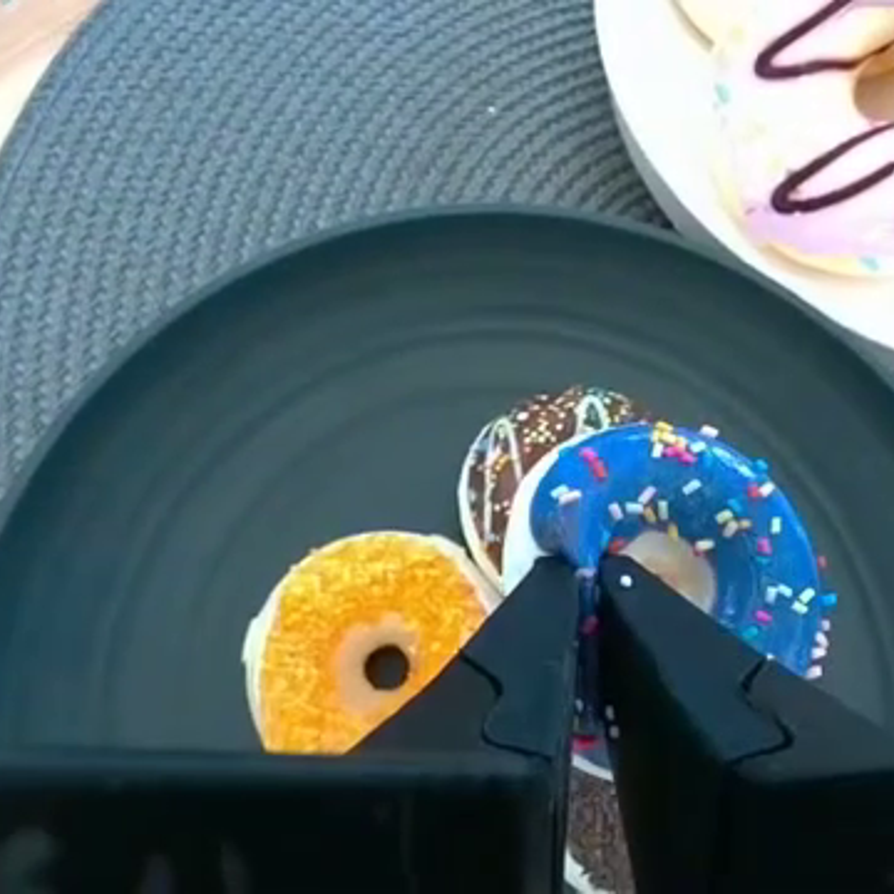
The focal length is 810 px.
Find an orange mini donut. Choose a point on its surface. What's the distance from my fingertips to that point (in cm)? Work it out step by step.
Where the fingertips would meet: pixel (561, 597), depth ≈ 11.0 cm
Orange mini donut: pixel (376, 607), depth ≈ 13.7 cm
Forward = object depth - fingertip depth = 13.7 - 11.0 = 2.7 cm
Right of the fingertips ≈ -2.9 cm
Down from the fingertips ≈ 0.7 cm
Total distance = √(forward² + right² + down²) = √(2.7² + (-2.9)² + 0.7²) = 4.0 cm
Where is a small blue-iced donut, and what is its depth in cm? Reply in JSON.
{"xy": [646, 492], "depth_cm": 11.2}
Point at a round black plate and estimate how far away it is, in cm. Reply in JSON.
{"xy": [271, 435], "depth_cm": 16.0}
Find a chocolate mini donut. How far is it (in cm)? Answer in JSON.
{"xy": [547, 420], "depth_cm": 15.7}
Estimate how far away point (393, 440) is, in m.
0.17
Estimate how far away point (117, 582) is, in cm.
14.2
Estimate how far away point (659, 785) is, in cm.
6.7
